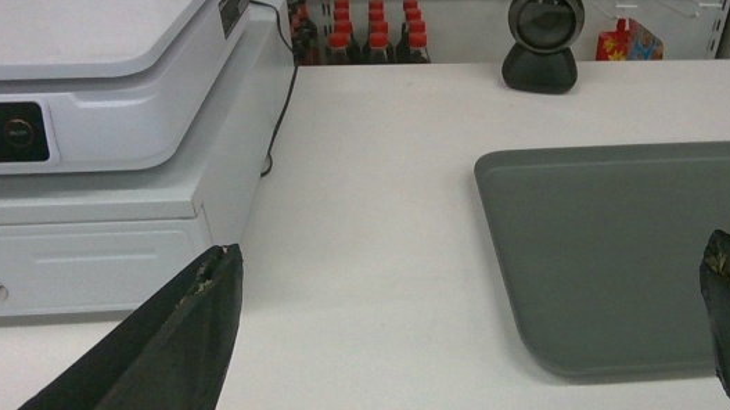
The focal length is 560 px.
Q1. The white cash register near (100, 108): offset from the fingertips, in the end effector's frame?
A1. Move the gripper 18.6 centimeters to the left, 7.7 centimeters down and 20.5 centimeters forward.

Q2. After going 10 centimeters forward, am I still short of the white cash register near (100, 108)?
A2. Yes

